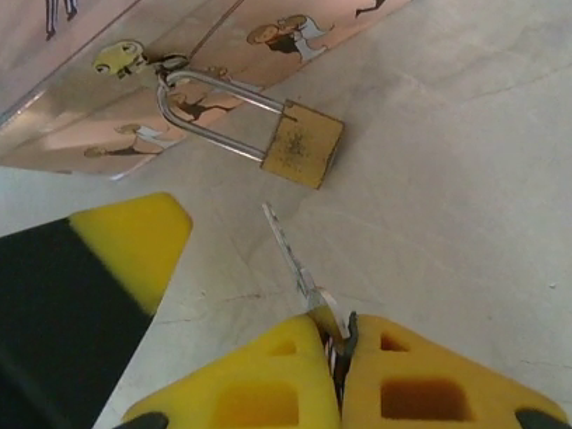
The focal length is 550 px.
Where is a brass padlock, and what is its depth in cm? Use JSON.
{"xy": [300, 150], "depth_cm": 22.3}
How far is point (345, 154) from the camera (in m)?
0.227
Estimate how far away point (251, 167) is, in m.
0.255
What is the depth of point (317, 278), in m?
0.226
